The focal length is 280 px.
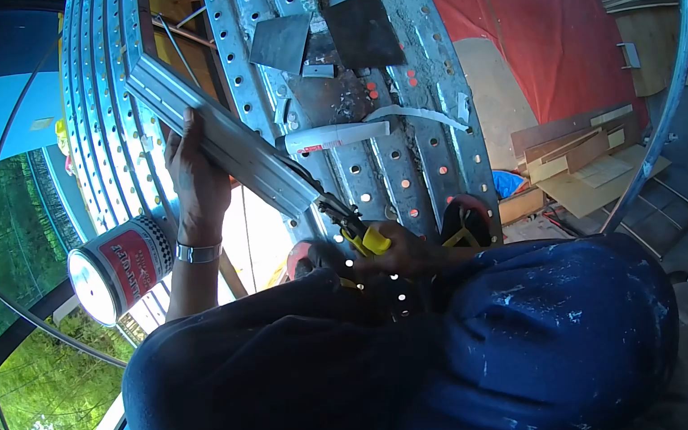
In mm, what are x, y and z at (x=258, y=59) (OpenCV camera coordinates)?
(-149, -267, 406)

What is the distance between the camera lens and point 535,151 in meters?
2.695

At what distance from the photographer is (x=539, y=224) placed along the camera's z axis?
293.2 centimetres

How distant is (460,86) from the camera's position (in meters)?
0.392

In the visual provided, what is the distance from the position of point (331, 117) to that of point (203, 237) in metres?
0.273

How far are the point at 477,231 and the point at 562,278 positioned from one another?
34.0 cm

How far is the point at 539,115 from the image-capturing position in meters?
2.579

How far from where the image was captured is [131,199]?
50.4 centimetres

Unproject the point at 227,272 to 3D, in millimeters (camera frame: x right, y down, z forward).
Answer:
(-255, 123, 557)

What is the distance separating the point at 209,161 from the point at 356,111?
24.8 centimetres

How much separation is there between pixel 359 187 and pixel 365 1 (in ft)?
1.064

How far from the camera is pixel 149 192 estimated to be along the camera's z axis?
1.650 ft

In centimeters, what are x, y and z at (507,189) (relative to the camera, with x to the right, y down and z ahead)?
(197.8, -31.7, 292.6)

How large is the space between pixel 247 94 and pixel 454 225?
1.371 feet

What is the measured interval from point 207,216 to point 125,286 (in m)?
0.302

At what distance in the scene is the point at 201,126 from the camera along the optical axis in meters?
0.252

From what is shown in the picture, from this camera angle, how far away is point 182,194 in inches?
9.66

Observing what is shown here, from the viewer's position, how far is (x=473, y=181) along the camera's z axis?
1.441 ft
